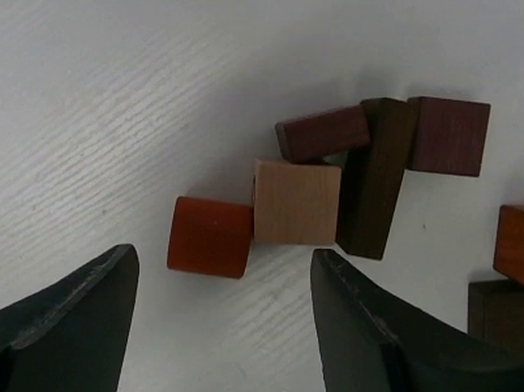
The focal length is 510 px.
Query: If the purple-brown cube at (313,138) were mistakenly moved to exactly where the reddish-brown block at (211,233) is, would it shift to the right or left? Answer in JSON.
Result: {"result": "left"}
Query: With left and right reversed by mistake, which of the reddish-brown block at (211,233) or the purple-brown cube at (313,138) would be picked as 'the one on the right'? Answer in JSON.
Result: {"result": "the reddish-brown block"}
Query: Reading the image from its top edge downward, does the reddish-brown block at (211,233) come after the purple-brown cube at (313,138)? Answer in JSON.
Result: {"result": "yes"}
